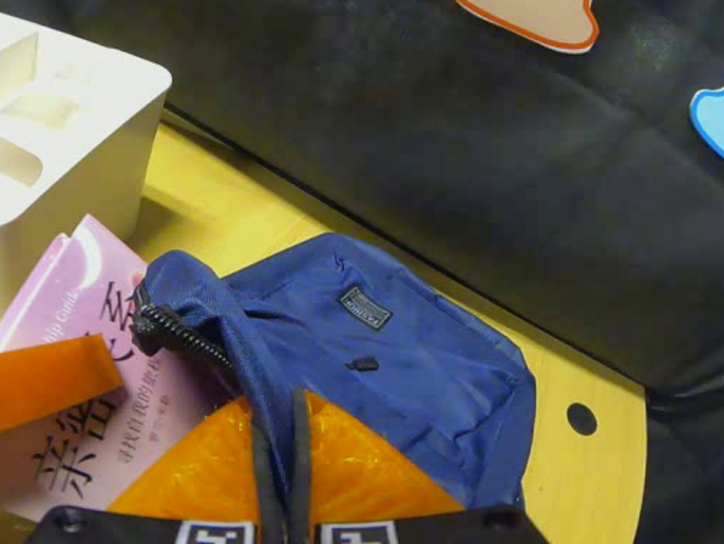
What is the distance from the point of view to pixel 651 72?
0.972ft

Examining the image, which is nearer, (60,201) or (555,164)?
(60,201)

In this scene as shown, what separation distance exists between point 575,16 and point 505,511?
1.237ft

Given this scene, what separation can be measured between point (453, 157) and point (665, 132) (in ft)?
0.70

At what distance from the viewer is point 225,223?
470 millimetres

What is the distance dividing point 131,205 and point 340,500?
361 millimetres

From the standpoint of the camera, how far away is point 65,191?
246 mm

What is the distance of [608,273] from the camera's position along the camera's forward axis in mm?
449

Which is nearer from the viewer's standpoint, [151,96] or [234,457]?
[234,457]

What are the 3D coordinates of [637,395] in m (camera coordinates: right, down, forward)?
(0.386, 0.207, 0.536)

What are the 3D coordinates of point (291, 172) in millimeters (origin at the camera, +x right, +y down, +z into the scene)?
(-83, -133, 530)

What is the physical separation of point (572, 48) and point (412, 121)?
0.17 meters

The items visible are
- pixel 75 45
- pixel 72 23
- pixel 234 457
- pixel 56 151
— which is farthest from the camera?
pixel 72 23

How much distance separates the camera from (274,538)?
0.252 feet

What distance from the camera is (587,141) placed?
36.4cm

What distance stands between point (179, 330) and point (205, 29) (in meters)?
0.43

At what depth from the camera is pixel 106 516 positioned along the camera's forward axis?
0.223 ft

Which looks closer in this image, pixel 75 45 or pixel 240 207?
pixel 75 45

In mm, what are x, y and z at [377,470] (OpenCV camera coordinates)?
(6, 56, 105)

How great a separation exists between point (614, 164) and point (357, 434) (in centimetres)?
37.3

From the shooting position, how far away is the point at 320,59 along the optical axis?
400mm

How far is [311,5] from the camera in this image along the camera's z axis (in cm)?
35.6

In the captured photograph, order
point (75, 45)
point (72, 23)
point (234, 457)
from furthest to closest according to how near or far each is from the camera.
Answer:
point (72, 23)
point (75, 45)
point (234, 457)
